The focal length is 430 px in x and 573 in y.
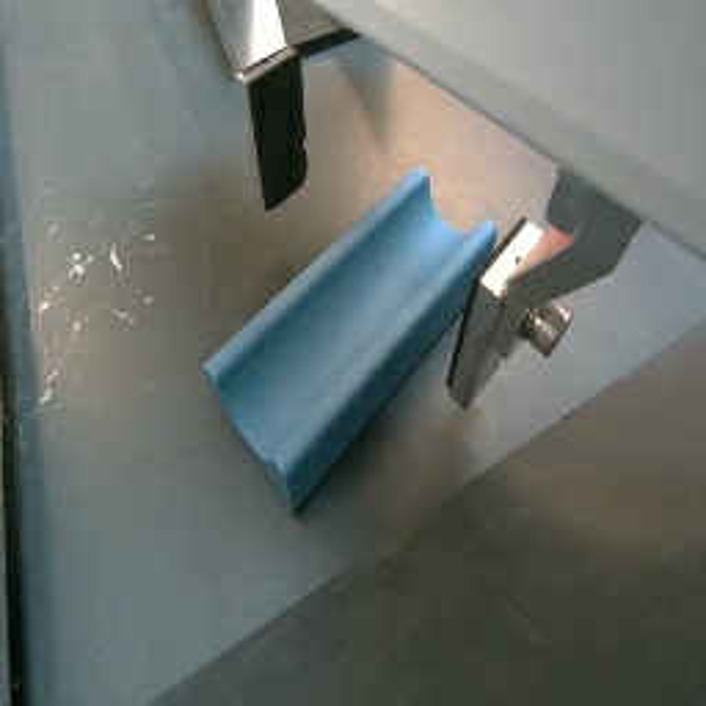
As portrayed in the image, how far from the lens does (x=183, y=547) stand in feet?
0.414

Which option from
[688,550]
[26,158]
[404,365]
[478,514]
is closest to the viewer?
[688,550]

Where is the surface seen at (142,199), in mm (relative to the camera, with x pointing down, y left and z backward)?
(-52, 92, -194)

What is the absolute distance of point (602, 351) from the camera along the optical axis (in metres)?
0.156

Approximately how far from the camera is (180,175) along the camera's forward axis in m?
0.202

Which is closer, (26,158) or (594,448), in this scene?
(594,448)

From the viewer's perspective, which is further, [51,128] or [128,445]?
[51,128]

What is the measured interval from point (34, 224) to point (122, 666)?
0.150 metres

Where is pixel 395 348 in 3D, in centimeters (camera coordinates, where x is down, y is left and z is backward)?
(-0.1, -1.5, -13.1)

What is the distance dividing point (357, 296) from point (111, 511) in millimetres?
93

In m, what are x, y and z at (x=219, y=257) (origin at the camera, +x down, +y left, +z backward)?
(-0.030, 0.052, -0.178)

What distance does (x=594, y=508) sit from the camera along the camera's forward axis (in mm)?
95

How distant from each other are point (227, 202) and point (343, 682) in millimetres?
156

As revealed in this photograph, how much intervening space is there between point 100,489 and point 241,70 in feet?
0.386

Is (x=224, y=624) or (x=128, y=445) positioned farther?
(x=128, y=445)

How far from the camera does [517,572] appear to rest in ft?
0.294

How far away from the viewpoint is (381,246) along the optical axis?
0.154 meters

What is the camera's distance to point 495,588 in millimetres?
88

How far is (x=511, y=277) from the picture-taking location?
106 millimetres

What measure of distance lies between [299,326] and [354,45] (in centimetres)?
17.5

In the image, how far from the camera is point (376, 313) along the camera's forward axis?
148 mm

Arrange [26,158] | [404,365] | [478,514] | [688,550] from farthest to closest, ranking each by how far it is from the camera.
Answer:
1. [26,158]
2. [404,365]
3. [478,514]
4. [688,550]

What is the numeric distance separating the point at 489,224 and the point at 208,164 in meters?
0.132
